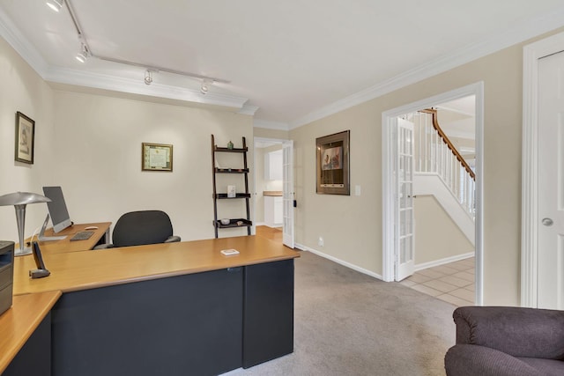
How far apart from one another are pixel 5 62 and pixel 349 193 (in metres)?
3.75

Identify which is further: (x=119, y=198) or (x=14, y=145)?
(x=119, y=198)

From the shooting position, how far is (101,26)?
208 centimetres

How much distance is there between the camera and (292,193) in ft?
16.9

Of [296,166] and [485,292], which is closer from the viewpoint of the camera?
[485,292]

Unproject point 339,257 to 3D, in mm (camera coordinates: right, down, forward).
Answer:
(882, 1063, 4074)

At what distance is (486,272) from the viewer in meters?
2.31

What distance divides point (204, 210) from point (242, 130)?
1365mm

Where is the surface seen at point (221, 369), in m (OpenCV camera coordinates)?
(-0.39, 1.17, 1.73)

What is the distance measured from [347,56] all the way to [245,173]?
87.7 inches

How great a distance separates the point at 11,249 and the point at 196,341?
3.49ft

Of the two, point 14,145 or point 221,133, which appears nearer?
point 14,145

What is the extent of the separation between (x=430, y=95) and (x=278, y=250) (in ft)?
7.34

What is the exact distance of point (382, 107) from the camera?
3287mm

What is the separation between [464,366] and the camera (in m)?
1.04

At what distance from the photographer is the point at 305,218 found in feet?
16.2

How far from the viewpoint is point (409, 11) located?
6.23 ft

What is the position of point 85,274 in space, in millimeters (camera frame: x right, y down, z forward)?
(-1065, 469, 1448)

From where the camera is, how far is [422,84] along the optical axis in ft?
9.28

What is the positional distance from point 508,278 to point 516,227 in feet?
1.40

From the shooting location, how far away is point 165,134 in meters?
3.66

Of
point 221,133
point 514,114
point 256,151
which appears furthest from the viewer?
point 256,151

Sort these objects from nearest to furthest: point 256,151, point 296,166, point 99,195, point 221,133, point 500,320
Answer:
point 500,320 < point 99,195 < point 221,133 < point 296,166 < point 256,151
